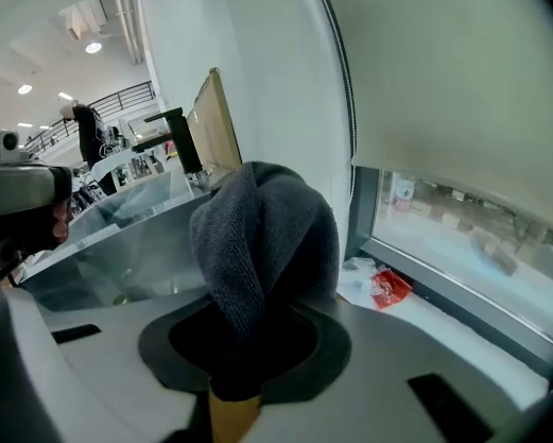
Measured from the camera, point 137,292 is 18.7 centimeters away.
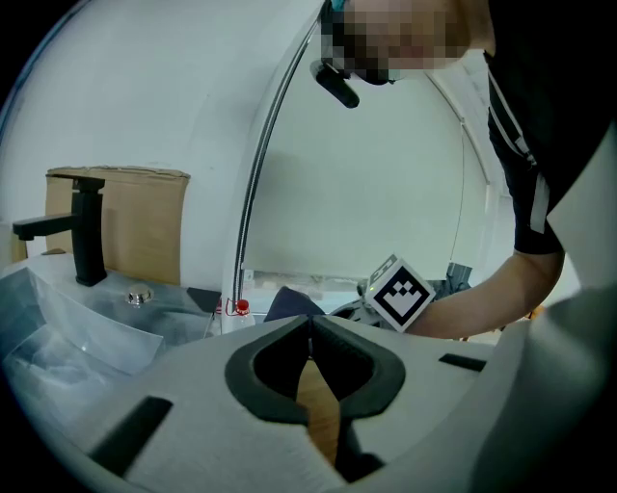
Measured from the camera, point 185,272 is 24.0 centimeters away.
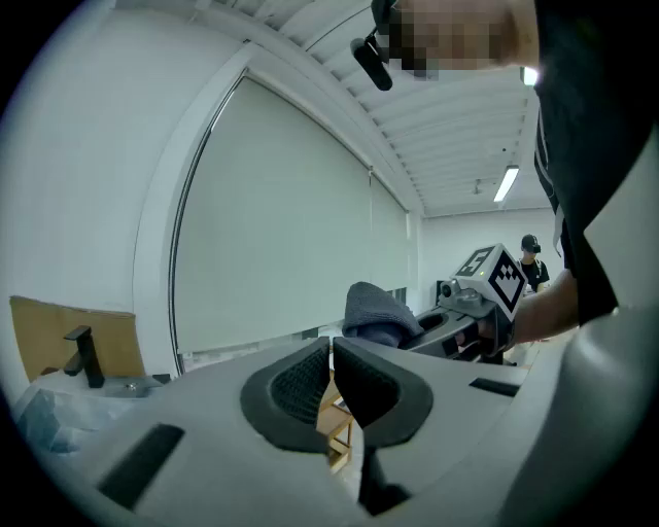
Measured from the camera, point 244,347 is 110.9 centimeters away.
